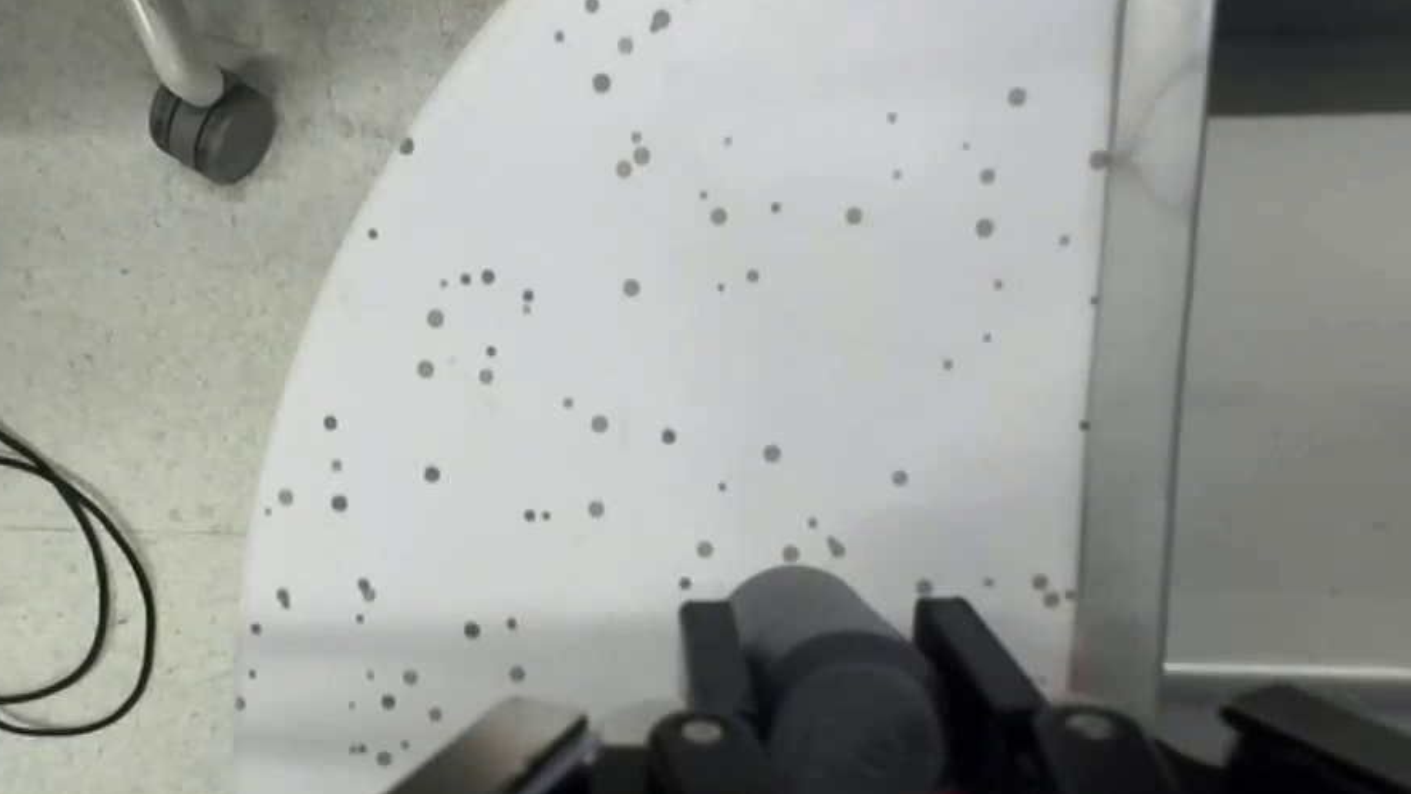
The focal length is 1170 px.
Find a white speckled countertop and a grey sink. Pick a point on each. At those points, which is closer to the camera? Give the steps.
White speckled countertop: pixel (645, 365), depth: about 21.5 cm
Grey sink: pixel (1347, 501), depth: about 26.6 cm
Comparison: 21.5 < 26.6
Answer: white speckled countertop
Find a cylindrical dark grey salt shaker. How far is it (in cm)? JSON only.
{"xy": [859, 749], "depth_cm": 15.0}
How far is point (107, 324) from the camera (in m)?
0.791
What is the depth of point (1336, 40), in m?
0.248
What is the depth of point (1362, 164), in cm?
25.3
